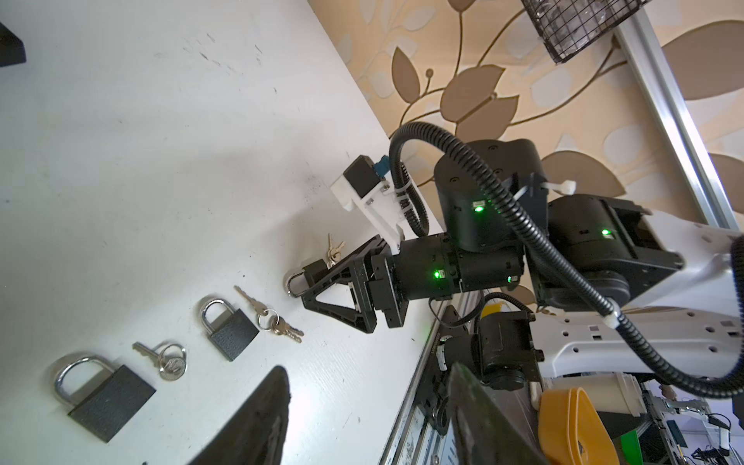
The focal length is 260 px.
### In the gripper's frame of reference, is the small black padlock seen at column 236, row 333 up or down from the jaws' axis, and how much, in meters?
The TCP, moving up or down in the gripper's own frame to center on the small black padlock seen at column 236, row 333, needs to go 0.090 m down.

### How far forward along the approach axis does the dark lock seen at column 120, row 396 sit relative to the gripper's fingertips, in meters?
0.047 m from the fingertips.

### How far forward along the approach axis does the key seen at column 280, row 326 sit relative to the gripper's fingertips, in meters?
0.137 m from the fingertips.

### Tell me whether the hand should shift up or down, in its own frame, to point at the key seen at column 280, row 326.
For pointing at the key seen at column 280, row 326, the required vertical shift in the end effector's frame is down.

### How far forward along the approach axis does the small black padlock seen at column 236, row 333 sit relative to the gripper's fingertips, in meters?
0.107 m from the fingertips.

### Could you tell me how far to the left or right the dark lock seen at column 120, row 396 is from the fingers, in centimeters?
For the dark lock seen at column 120, row 396: 16.4 cm left.

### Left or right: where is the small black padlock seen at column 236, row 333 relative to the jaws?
Pretty sure it's left.

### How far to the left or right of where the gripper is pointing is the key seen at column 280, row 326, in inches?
It comes to 3.6 in left.

